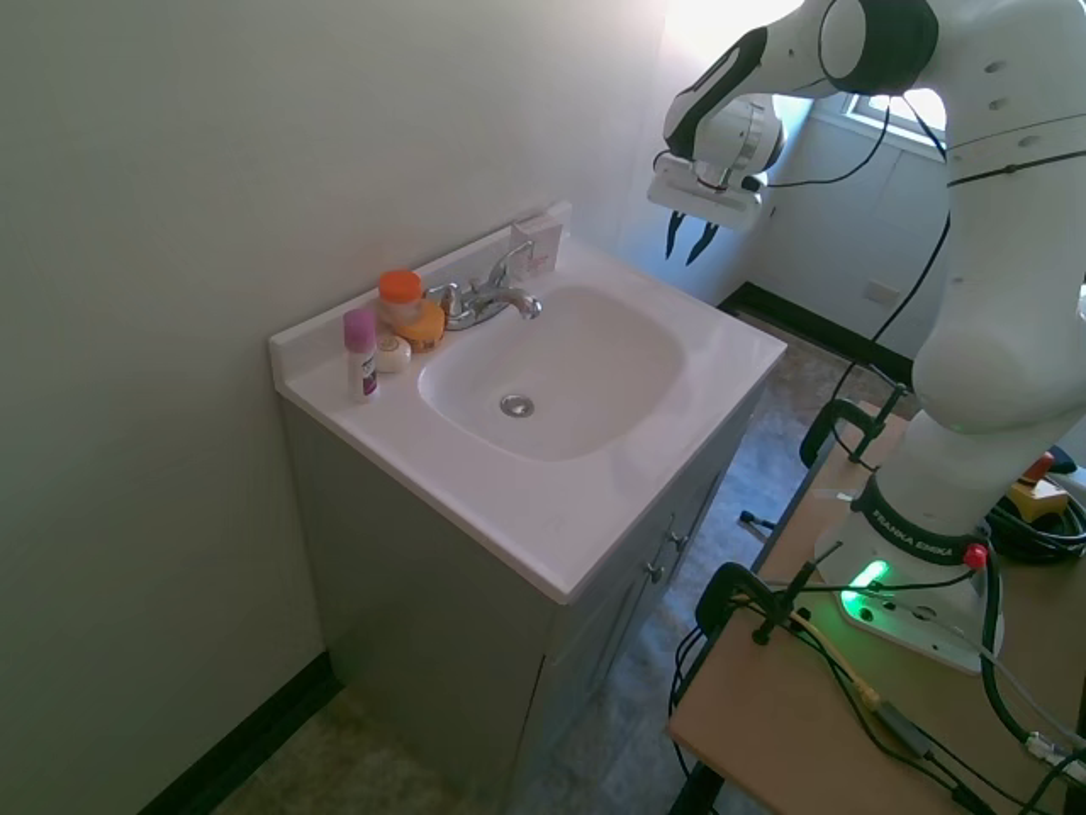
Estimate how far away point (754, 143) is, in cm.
97.3
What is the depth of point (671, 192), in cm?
116.5
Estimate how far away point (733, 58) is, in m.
0.848
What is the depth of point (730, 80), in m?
0.849
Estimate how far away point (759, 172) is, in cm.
101.4
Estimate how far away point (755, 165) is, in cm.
99.8
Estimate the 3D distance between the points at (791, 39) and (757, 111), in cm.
20.0
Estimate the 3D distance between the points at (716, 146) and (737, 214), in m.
0.209
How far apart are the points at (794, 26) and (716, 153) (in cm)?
22.5
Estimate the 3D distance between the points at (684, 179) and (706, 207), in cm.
6.5
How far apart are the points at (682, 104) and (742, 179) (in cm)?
20.2
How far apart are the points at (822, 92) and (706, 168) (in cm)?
30.2
